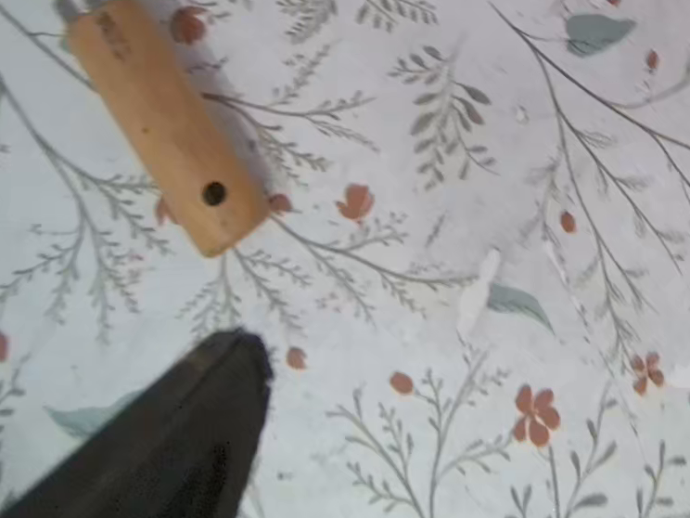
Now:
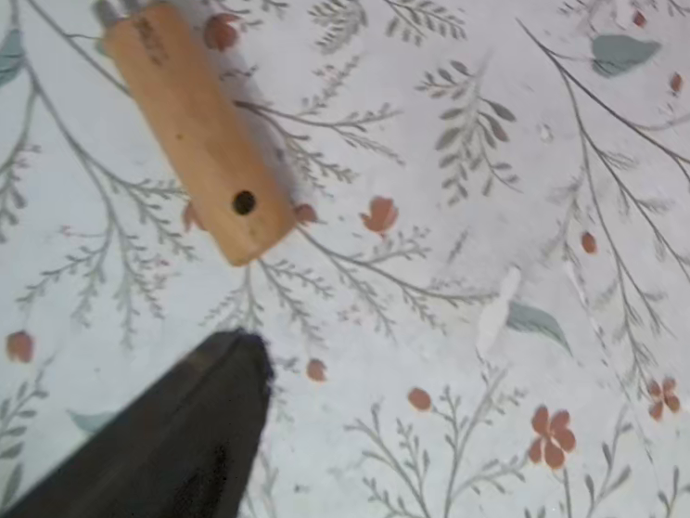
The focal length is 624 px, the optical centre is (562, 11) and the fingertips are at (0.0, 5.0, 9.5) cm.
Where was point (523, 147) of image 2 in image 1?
[499, 129]
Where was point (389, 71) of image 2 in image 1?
[361, 58]
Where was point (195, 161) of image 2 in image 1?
[162, 155]
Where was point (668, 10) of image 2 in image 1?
out of view
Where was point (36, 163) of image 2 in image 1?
[4, 163]
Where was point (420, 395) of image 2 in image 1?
[402, 379]
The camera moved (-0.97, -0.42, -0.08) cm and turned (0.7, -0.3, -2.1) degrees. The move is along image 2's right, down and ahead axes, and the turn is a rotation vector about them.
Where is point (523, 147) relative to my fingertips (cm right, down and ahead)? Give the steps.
Same point in image 1: (499, 129)
Lens distortion: small
Without the rotation = (499, 129) rotated by (-0.7, 0.3, 2.1) degrees = (498, 135)
Shift in x = 498 − 523 = -25 px
Pixels from centre = 498 − 562 = -64 px
Depth = (focal length × move right − pixels from centre × move ahead) ÷ shift = (624 × (-0.97) − (-64) × (-0.08)) ÷ (-25) = (-605.28 − 5.12) ÷ (-25) = -610.4 ÷ (-25) = 24.4 cm
Right of the camera ≈ -1.5 cm
Down from the camera ≈ 5.0 cm
From the fingertips = (right, down, depth) − fingertips = (-1.5, 5.0, 24.4) − (0.0, 5.0, 9.5) = (-1.5, 0.0, 14.9) cm
Between the fingers? no
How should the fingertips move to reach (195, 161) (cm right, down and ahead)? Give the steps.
Same point in image 1: (162, 155)
Lens distortion: small
Without the rotation = (162, 155) rotated by (-0.7, 0.3, 2.1) degrees = (160, 148)
Shift in x = 160 − 195 = -35 px
Pixels from centre = 160 − 562 = -402 px
Depth = (focal length × move right − pixels from centre × move ahead) ÷ shift = (624 × (-0.97) − (-402) × (-0.08)) ÷ (-35) = (-605.28 − 32.16) ÷ (-35) = -637.44 ÷ (-35) = 18.2 cm
Right of the camera ≈ -10.7 cm
Down from the camera ≈ 4.1 cm
From the fingertips = (right, down, depth) − fingertips = (-10.7, 4.1, 18.2) − (0.0, 5.0, 9.5) = (-10.7, -0.9, 8.7) cm
Between the fingers? no
